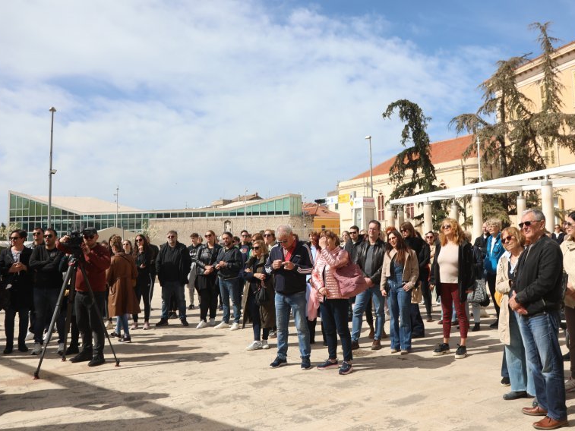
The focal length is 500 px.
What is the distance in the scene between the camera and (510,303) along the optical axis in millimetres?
4332

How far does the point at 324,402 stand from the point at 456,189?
619 inches

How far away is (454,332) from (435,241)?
2.31 meters

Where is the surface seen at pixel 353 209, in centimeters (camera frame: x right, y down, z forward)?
(346, -30, 2619)

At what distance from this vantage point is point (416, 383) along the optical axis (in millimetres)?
5552

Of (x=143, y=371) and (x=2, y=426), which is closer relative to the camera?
(x=2, y=426)

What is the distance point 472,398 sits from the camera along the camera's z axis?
4881 mm

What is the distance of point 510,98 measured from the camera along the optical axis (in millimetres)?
23227

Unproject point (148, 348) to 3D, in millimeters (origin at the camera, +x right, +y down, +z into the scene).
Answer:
(-2260, 2168, 8155)

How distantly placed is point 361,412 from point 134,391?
255cm

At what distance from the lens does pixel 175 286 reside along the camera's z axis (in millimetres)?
10273

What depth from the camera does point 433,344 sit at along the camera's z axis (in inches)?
304

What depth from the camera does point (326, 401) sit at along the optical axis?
16.4 ft

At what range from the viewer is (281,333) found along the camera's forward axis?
6.73 meters

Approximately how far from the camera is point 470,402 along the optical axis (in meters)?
4.76

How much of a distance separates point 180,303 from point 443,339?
556 cm

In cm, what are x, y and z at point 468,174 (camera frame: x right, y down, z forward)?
(1665, -374, 4590)

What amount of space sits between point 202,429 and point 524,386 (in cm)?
309

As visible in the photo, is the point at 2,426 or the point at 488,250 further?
the point at 488,250

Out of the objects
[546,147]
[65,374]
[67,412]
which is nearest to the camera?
[67,412]

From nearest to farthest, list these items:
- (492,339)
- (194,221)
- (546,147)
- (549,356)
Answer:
(549,356)
(492,339)
(546,147)
(194,221)

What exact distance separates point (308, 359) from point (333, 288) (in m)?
0.99

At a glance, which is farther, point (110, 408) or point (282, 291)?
point (282, 291)
